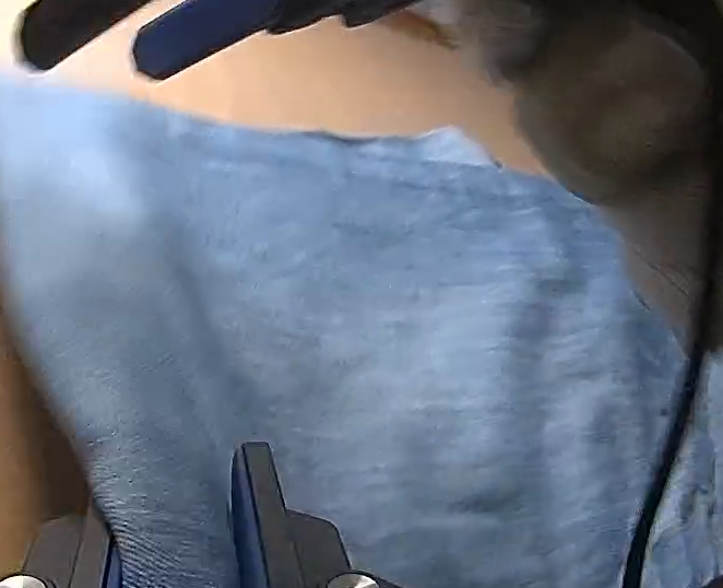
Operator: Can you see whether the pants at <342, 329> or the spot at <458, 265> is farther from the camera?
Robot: spot at <458, 265>
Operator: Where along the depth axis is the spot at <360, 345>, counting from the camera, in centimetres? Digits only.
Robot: 23.8
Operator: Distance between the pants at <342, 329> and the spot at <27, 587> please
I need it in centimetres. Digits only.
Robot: 17.4
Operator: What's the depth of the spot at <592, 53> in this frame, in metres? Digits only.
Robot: 0.115
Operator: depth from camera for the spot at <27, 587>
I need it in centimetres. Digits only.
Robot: 7.1
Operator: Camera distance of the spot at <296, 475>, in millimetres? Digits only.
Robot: 185
